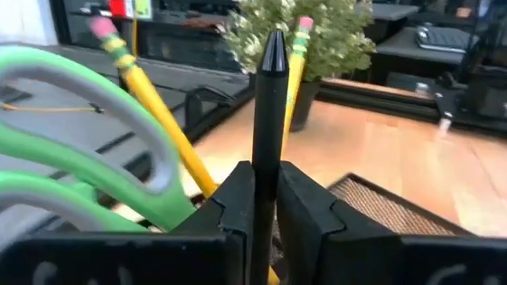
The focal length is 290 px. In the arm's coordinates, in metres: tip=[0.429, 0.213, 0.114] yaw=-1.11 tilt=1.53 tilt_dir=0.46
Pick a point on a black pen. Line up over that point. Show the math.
Black pen: at (268, 113)
Where the gripper would land: below the picture
Error right in the picture ≈ -0.001 m
Error up in the picture ≈ -0.009 m (measured parallel to the ground, though from here the point appears above the landing spot)
Picture right, in the arm's axes = (cos(yaw), sin(yaw)) = (cos(-1.11), sin(-1.11)) = (0.445, -0.896)
Picture up, in the arm's axes = (-sin(yaw), cos(yaw)) = (0.896, 0.445)
Move = error right * picture right + error up * picture up = -0.001 * (0.445, -0.896) + (-0.009) * (0.896, 0.445) = (-0.009, -0.003) m
Goal = tip + move = (0.429, 0.213) + (-0.009, -0.003) = (0.420, 0.210) m
Distance to move = sqrt((-0.009)^2 + (-0.003)^2) = 0.009 m
Lined up before moving (within 0.02 m)? 0.009 < 0.02, so yes
